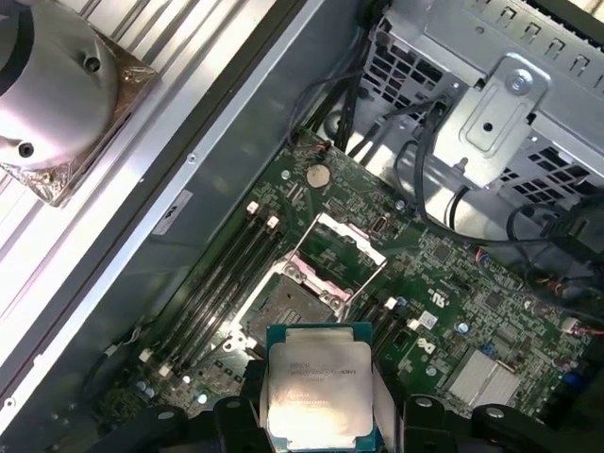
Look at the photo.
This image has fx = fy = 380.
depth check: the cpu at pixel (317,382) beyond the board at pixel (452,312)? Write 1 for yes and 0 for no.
0
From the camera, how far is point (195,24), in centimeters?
Looks like 35.9 centimeters.
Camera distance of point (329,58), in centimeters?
Roughly 29.0 centimeters from the viewpoint.
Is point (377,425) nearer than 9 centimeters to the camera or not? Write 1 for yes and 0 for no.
0
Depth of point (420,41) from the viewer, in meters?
Around 0.247 meters.
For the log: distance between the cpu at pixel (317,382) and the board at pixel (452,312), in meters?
Around 0.199 meters.
